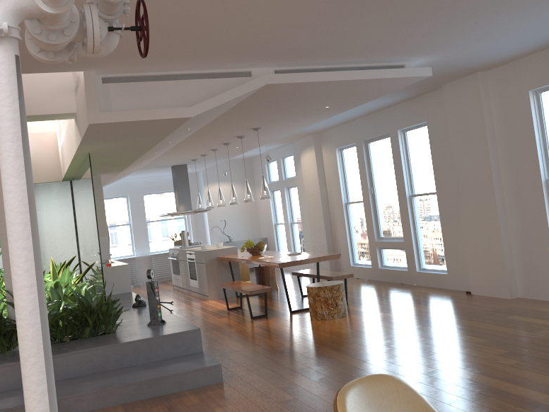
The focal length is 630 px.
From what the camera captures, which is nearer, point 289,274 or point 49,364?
point 49,364

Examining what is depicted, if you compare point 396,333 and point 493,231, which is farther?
point 493,231

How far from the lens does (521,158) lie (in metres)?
7.18

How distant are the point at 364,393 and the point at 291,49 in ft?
11.9

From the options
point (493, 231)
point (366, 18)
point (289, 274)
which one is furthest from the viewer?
point (289, 274)

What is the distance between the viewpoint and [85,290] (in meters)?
6.22

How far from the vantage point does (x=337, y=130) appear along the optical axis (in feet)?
36.8

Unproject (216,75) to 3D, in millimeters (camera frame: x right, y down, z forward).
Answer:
(-529, -1198, 5703)

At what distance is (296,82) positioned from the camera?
228 inches

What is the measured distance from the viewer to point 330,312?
7.53 meters

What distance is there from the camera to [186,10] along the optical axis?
3.93 metres

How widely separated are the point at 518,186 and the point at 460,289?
1838 millimetres

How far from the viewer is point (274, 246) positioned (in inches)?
584

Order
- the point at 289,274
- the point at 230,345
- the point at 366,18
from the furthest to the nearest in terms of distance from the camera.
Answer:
the point at 289,274, the point at 230,345, the point at 366,18

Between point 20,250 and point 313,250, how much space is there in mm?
10453

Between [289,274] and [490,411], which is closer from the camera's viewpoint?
[490,411]

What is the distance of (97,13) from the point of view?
2.60 meters

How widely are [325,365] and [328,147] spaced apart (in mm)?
6658

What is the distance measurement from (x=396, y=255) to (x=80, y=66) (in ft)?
21.2

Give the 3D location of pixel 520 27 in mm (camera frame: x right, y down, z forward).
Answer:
(2168, -1577, 5533)

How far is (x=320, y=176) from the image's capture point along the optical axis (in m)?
11.9

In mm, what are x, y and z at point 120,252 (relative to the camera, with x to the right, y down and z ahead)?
(-3677, 1104, 14953)

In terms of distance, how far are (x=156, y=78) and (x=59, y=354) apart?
8.34 ft
